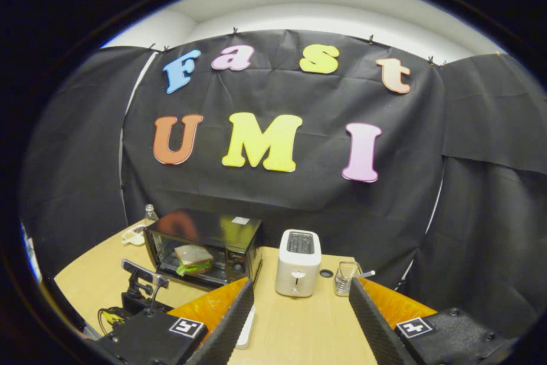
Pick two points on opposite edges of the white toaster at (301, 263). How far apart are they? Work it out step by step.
Physical size ≈ 11.6 cm
Endpoints: (279, 261), (320, 265)
Apparent size = √((320 − 279)² + (265 − 261)²) = 41 px
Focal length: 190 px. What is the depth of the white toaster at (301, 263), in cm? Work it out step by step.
Depth = focal length × physical size / apparent size = 190 × 11.6 / 41 = 53.8 cm
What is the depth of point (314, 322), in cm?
43.4
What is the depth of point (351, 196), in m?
0.818
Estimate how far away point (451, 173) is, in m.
0.672
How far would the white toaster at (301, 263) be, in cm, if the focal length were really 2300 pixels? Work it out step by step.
Depth = focal length × physical size / apparent size = 2300 × 11.6 / 41 = 650.7 cm
